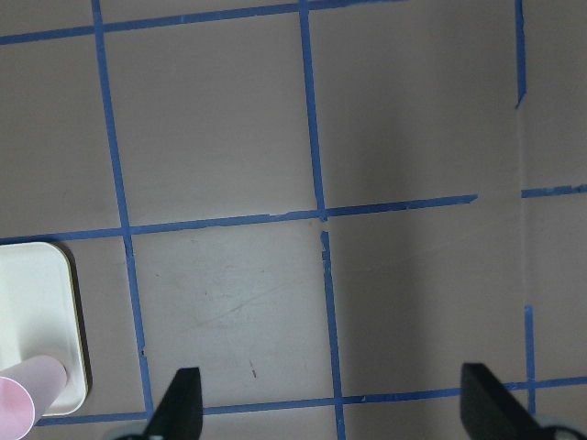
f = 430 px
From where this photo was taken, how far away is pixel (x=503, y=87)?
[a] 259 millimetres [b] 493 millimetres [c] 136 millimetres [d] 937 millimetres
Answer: b
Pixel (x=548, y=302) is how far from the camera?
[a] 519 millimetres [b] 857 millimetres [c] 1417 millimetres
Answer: a
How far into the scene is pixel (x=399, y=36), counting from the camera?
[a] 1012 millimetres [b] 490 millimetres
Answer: b
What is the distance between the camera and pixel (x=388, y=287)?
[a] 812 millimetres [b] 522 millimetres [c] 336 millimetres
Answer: b
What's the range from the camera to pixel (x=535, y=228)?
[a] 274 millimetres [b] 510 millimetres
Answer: b
